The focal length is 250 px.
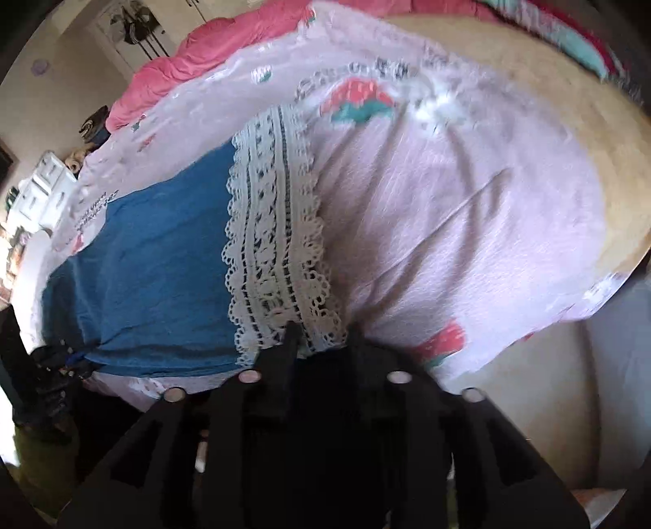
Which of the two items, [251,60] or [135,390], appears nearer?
[135,390]

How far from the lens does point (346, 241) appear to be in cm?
14.8

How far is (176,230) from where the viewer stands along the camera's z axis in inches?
7.72

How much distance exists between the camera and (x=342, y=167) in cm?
16.2

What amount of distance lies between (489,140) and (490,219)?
7.7cm

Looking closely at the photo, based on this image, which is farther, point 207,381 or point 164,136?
point 164,136

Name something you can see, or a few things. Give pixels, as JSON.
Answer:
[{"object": "lace hem", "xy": [272, 243]}]

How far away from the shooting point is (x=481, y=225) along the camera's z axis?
129mm

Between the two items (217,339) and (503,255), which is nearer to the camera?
(503,255)

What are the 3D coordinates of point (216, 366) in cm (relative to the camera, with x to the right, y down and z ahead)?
(-7.3, 6.6, 15.0)

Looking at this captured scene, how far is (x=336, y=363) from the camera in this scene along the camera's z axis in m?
0.128

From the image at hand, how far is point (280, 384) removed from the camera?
0.076m

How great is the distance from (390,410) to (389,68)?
35.8 centimetres

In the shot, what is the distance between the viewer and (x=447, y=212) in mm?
138

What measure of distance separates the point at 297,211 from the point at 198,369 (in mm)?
133

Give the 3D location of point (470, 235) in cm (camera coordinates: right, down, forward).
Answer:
(8.8, -2.0, 13.0)

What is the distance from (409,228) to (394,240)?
0.041 ft

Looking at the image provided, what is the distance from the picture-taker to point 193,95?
1.473ft
